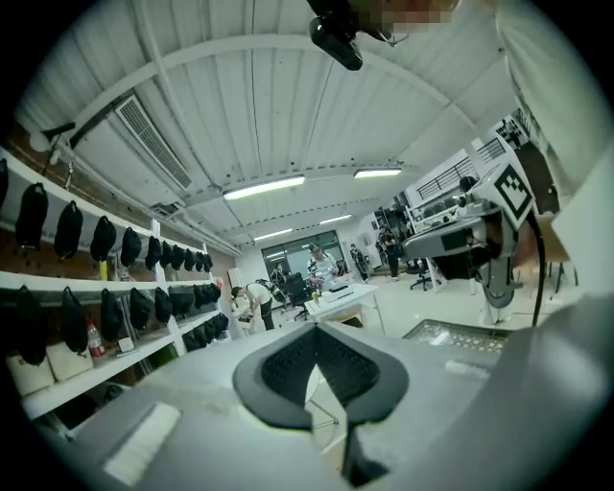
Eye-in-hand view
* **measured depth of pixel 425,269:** 2.43 metres
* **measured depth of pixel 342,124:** 1.54 metres
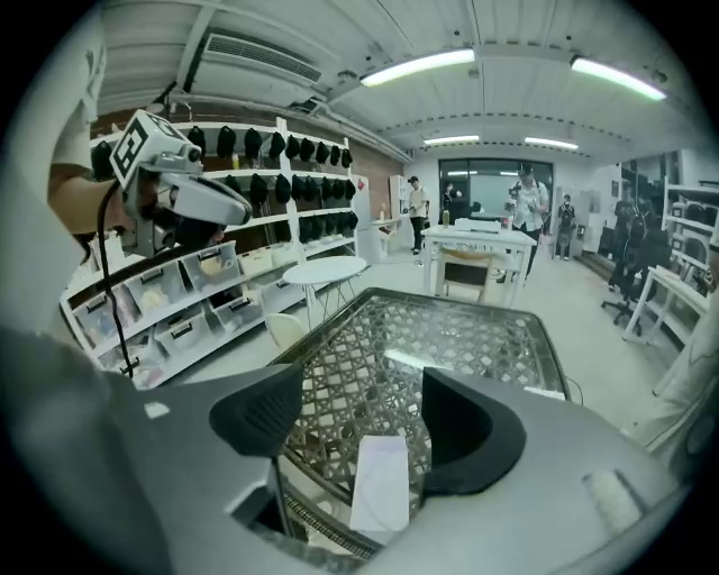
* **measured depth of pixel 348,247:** 2.49 metres
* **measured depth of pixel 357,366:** 0.35 metres
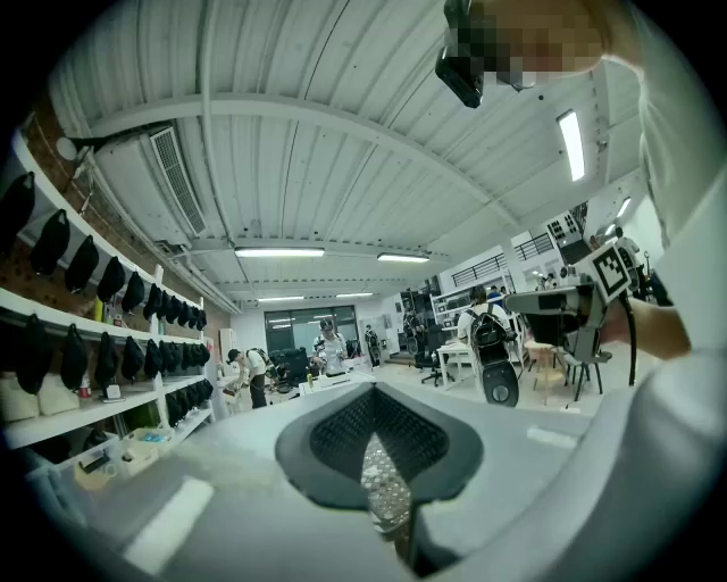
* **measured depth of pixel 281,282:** 3.95 metres
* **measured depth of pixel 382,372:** 4.71 metres
